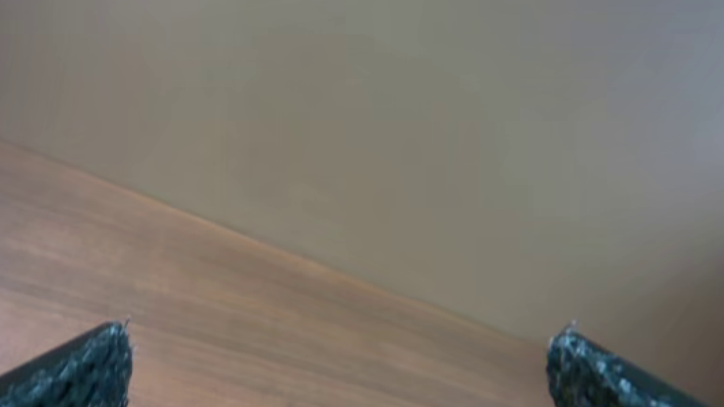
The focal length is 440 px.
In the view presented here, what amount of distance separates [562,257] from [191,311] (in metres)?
0.57

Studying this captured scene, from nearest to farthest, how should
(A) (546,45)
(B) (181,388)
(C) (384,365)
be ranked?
(B) (181,388)
(C) (384,365)
(A) (546,45)

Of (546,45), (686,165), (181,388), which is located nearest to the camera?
(181,388)

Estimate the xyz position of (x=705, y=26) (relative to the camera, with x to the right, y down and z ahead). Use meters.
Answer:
(0.467, -0.241, 0.606)

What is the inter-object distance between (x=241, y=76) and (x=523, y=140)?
1.339ft

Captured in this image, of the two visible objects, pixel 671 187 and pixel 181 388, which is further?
pixel 671 187

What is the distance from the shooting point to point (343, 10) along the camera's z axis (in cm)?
55.6

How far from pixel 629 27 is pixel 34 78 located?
79.4 centimetres

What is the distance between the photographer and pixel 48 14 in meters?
0.53

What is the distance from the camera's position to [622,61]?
2.018ft

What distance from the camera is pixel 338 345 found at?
1.742 ft

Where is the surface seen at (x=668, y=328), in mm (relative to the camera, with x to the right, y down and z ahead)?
(550, 224, 809)

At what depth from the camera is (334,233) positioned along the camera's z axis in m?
0.68

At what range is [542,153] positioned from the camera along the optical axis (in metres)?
0.66

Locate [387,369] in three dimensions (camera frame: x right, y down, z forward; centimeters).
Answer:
(2.9, 19.8, 53.2)

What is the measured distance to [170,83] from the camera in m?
0.57

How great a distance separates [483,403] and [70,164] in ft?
2.11

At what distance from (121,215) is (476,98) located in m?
0.50

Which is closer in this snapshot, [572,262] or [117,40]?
[117,40]

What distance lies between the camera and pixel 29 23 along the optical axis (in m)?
0.53

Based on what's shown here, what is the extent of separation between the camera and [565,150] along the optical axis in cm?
65.9

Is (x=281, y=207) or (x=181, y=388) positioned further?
(x=281, y=207)

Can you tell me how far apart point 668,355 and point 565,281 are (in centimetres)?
28.7
